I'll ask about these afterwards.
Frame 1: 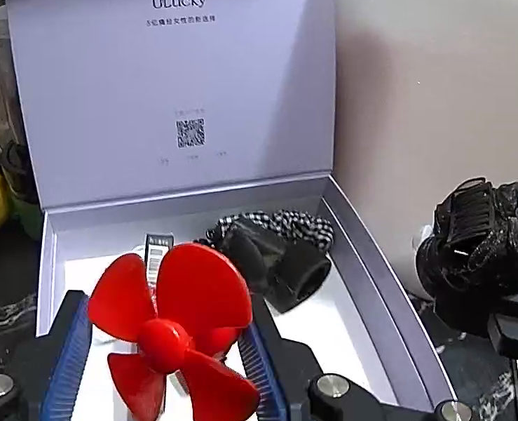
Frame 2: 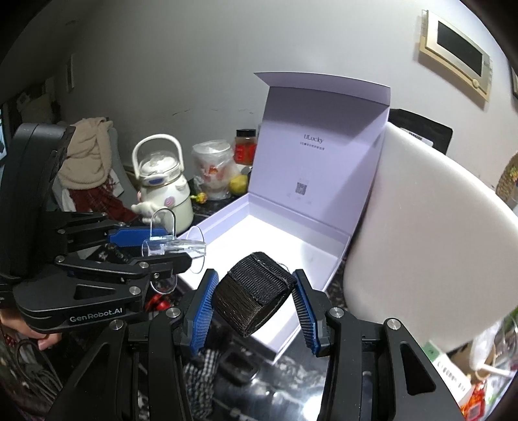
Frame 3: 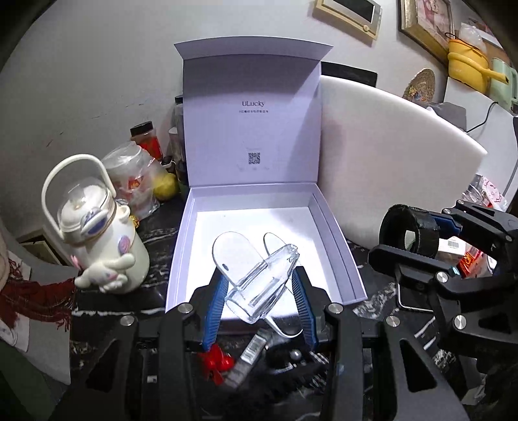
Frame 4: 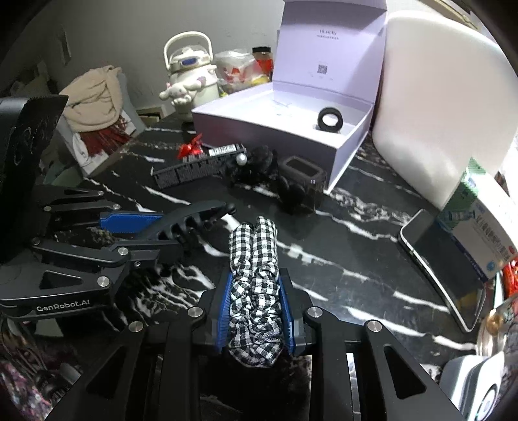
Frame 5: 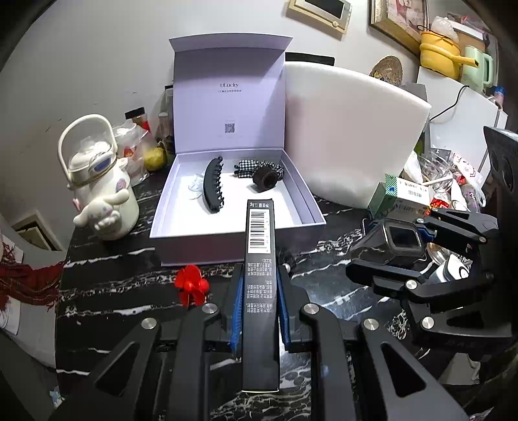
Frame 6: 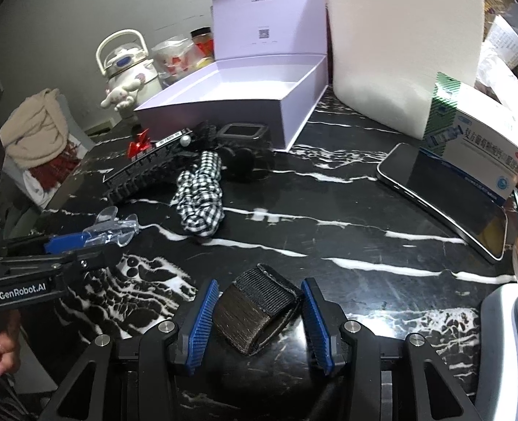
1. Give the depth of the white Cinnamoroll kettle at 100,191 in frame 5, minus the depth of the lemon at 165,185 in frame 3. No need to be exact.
-0.16 m
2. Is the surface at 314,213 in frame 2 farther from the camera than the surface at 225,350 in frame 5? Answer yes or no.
yes
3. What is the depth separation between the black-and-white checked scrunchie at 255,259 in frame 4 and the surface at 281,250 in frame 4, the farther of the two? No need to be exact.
approximately 0.05 m
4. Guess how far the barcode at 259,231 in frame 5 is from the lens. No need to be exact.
approximately 0.12 m
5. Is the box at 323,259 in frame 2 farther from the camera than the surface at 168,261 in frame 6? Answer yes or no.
yes
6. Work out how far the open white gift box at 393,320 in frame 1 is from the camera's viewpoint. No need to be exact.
approximately 0.27 m
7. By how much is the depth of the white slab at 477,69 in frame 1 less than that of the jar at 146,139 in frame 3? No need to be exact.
0.16 m
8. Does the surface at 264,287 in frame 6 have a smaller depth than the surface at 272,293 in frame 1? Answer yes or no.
yes
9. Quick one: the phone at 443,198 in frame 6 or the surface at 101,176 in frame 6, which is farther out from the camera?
the surface at 101,176 in frame 6
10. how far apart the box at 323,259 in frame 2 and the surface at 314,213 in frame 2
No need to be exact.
approximately 0.08 m
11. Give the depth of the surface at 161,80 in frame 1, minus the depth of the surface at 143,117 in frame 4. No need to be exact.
-0.64 m
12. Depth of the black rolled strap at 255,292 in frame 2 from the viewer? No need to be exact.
approximately 0.09 m
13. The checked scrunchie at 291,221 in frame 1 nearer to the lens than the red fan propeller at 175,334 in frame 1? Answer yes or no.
no
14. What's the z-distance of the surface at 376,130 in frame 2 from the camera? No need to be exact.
approximately 0.24 m
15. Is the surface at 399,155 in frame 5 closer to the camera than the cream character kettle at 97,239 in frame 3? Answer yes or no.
no
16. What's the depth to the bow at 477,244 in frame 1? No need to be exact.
approximately 0.11 m
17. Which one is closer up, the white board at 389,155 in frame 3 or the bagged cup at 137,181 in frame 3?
the white board
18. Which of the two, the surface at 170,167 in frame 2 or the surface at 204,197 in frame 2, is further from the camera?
the surface at 204,197 in frame 2
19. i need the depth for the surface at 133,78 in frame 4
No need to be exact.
approximately 0.75 m
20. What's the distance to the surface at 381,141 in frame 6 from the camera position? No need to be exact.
approximately 0.22 m
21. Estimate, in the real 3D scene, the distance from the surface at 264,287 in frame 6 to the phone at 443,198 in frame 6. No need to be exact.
approximately 0.17 m
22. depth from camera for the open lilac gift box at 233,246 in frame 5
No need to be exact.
approximately 0.24 m
